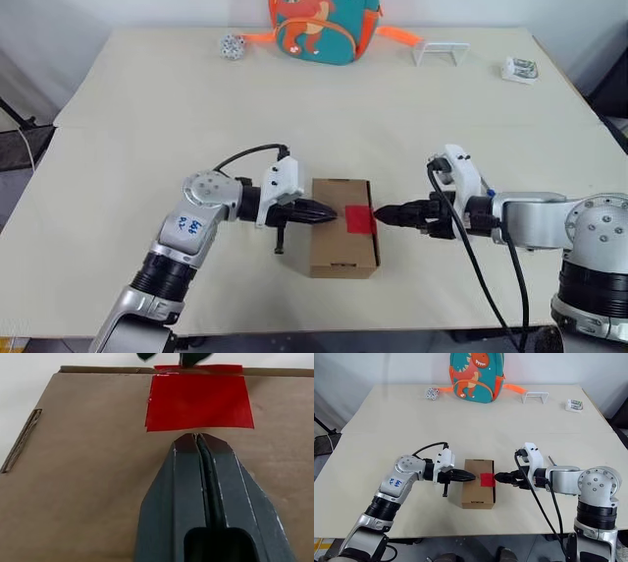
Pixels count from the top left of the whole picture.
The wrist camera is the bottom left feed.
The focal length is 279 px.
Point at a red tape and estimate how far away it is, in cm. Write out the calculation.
Location: (199, 402)
Edge pixels: (147, 402), (249, 399)
Apparent size = sqrt((249 - 147)**2 + (402 - 399)**2) = 102 px
Actual size ~ 4.5 cm
Distance from the camera = focal length * actual size / apparent size = 279 * 4.5 / 102 = 12.3 cm
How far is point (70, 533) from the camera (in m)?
0.086
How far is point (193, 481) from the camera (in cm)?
6.4
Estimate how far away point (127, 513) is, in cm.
8.8
